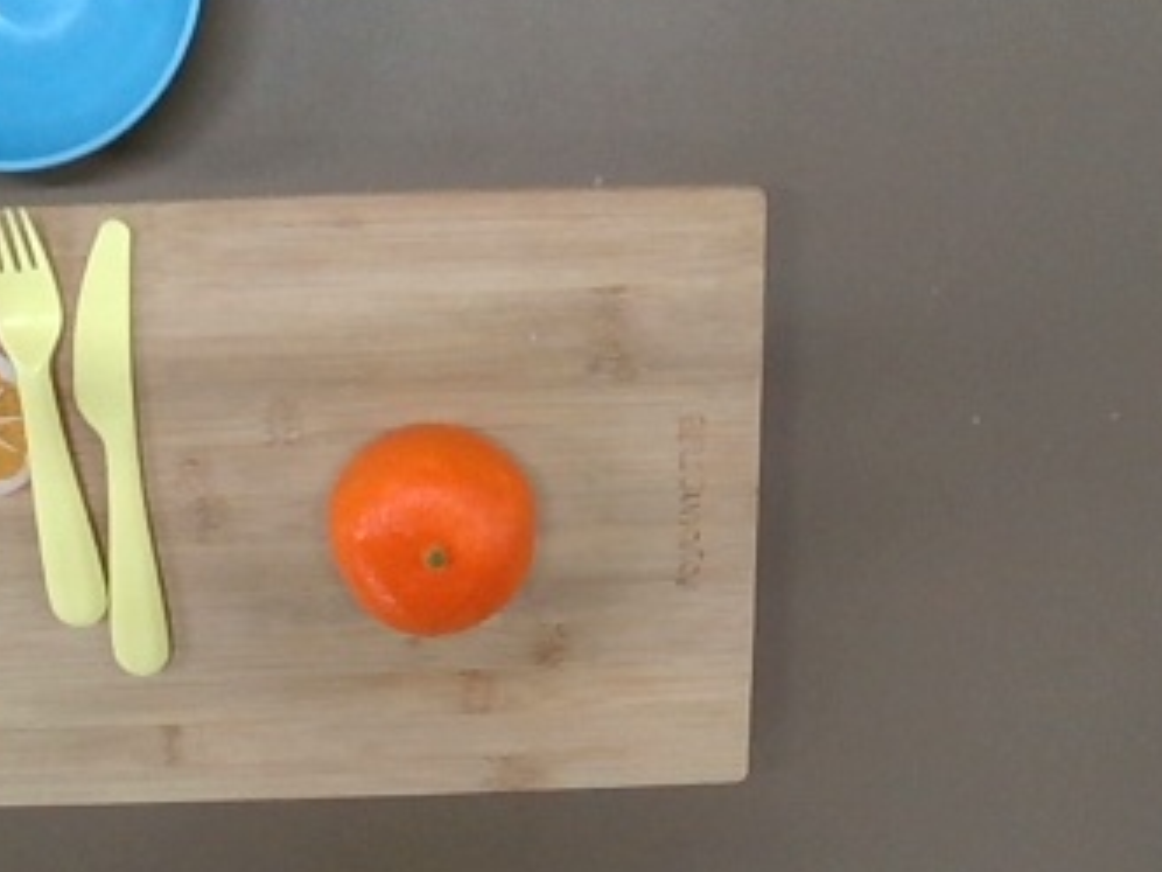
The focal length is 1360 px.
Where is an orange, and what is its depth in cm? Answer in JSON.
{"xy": [432, 513], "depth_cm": 46.4}
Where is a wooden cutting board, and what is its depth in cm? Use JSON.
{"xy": [579, 327], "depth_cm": 50.3}
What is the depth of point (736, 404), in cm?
51.3
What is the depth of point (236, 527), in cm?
52.1
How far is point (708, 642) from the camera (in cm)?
53.8
